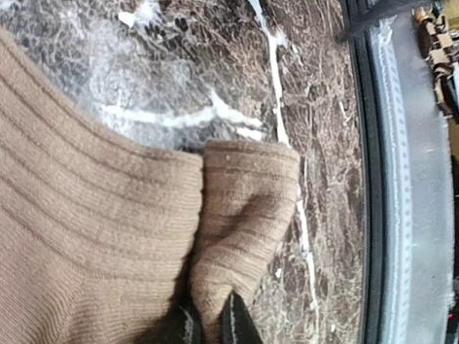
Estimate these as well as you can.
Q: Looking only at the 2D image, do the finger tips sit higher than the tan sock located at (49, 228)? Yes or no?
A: No.
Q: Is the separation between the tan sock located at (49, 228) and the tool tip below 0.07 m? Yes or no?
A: Yes.
